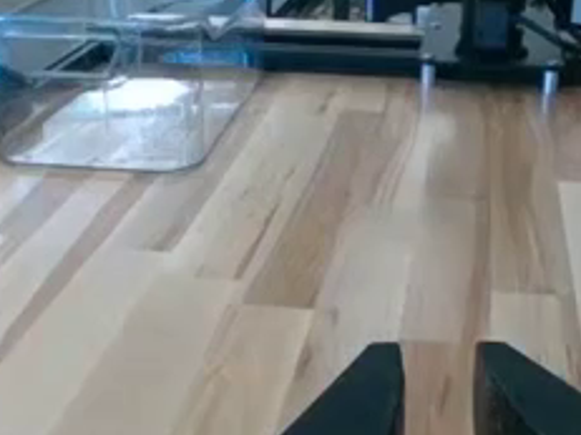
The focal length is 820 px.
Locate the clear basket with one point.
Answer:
(101, 84)

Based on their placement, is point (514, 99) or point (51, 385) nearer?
point (51, 385)

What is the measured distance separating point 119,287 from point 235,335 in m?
0.081

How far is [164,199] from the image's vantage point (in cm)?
54.0

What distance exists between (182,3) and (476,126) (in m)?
0.243

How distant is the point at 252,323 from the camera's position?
0.411 meters

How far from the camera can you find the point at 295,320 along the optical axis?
1.350 feet

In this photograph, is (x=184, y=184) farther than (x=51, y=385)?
Yes

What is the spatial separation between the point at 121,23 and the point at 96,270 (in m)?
0.171

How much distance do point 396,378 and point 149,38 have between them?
0.481 meters

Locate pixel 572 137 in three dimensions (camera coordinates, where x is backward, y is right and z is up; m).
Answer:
(-0.614, 0.218, 0.062)

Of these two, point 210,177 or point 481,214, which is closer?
point 481,214

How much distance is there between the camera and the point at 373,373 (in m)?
0.094

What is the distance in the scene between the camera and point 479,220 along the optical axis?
1.639 feet

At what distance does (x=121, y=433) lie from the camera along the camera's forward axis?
34.4 centimetres

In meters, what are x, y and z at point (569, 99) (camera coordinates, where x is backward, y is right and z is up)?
(-0.690, 0.243, 0.103)

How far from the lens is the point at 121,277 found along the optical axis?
0.454m

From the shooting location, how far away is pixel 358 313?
0.414 m
